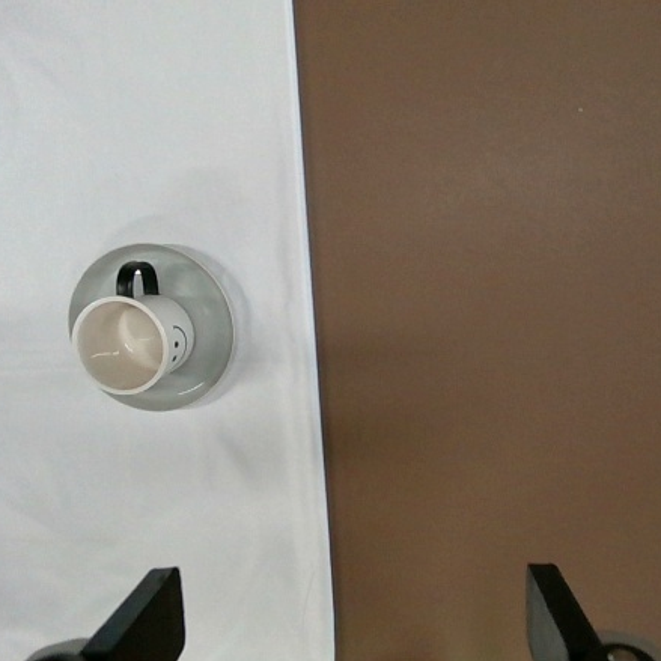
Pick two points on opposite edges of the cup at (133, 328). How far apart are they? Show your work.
Physical size ≈ 11.0 cm
Opposite edges: (84, 365), (173, 299)
Apparent size = √((173 - 84)² + (365 - 299)²) = 111 px
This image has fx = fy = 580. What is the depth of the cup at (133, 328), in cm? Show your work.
Depth = focal length · physical size / apparent size = 580 · 11.0 / 111 = 57.5 cm
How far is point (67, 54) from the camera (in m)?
0.596
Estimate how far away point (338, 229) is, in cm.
61.3
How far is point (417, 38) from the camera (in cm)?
57.5
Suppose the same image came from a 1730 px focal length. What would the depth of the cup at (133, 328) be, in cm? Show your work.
Depth = focal length · physical size / apparent size = 1730 · 11.0 / 111 = 171.4 cm
